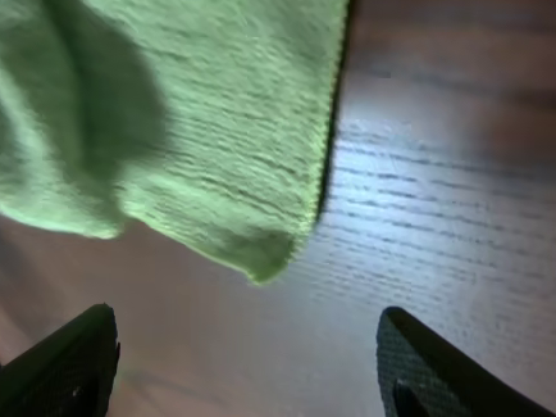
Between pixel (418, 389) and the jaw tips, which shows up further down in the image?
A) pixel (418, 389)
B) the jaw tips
A)
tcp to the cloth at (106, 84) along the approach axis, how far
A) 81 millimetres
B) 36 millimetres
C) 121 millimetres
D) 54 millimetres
A)
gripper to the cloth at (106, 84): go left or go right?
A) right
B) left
B)
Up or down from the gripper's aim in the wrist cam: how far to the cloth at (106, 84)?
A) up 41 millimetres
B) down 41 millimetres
A)
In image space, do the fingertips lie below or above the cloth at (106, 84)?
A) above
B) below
B)
